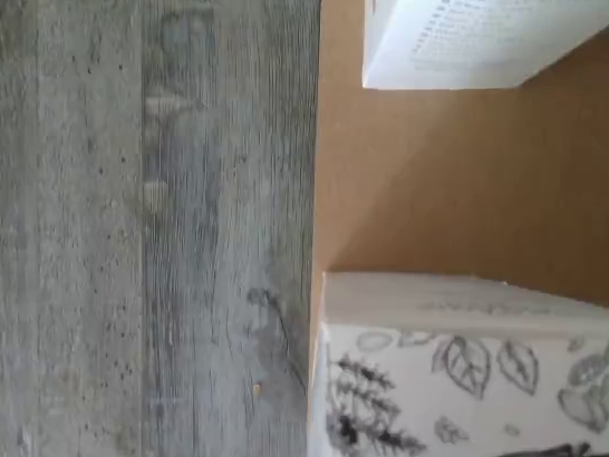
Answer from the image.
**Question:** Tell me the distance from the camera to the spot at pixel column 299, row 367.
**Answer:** Roughly 364 millimeters.

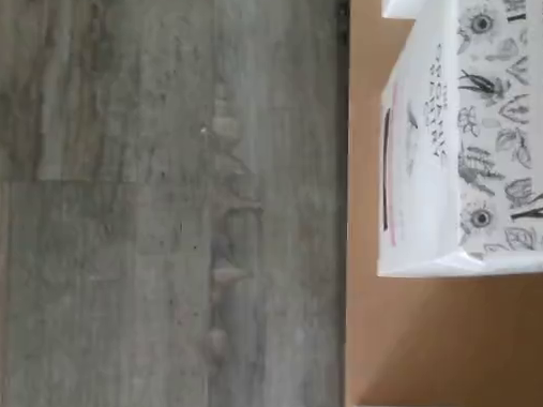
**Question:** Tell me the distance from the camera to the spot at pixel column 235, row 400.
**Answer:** Roughly 458 millimeters.

